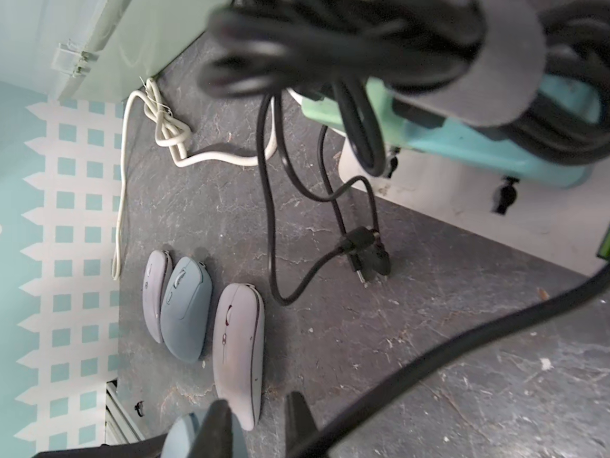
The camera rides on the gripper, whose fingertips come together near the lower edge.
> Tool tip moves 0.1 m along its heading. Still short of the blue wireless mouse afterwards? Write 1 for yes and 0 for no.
1
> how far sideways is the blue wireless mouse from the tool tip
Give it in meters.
left by 0.071
